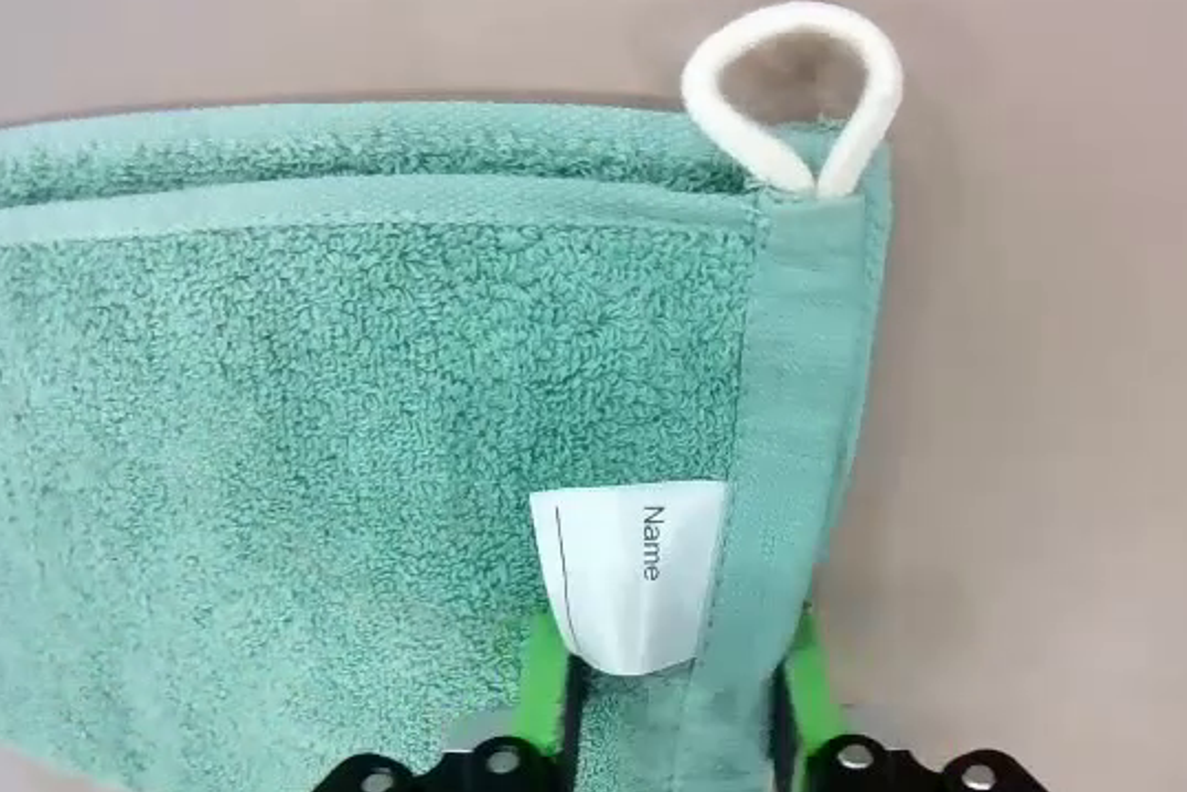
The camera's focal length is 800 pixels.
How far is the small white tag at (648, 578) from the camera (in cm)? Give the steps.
Real span ≈ 2.8 cm
Edges: (545, 586), (710, 574)
Apparent span = sqrt((710 - 545)^2 + (586 - 574)^2) = 165 px
Depth = focal length * real span / apparent span = 800 * 2.8 / 165 = 13.6 cm
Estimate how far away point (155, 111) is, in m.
0.118
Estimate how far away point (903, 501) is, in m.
0.142
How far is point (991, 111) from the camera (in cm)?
11.3
